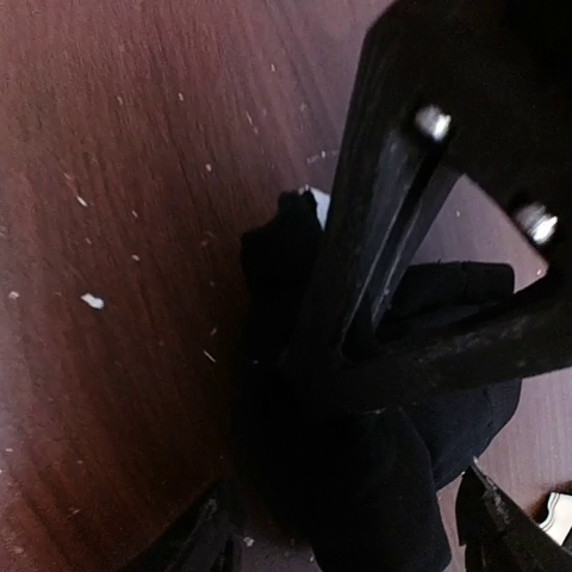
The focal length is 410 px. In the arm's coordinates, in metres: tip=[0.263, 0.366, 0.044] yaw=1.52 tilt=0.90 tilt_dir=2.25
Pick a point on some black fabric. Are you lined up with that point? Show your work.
Black fabric: pixel (356, 479)
Going straight down, the gripper lands at: (343, 496)
Offset right in the picture ≈ 0.002 m
Offset up in the picture ≈ 0.005 m
Picture right, in the arm's axes = (cos(yaw), sin(yaw)) = (cos(1.52), sin(1.52)) = (0.051, 0.999)
Picture up, in the arm's axes = (-sin(yaw), cos(yaw)) = (-0.999, 0.051)
Move = offset right × picture right + offset up × picture up = 0.002 × (0.051, 0.999) + 0.005 × (-0.999, 0.051) = (-0.005, 0.002) m
Goal = tip + move = (0.263, 0.366) + (-0.005, 0.002) = (0.258, 0.368) m
Distance to move = √((-0.005)² + 0.002²) = 0.005 m
Lined up (within 0.02 m)? 0.005 < 0.02, so yes
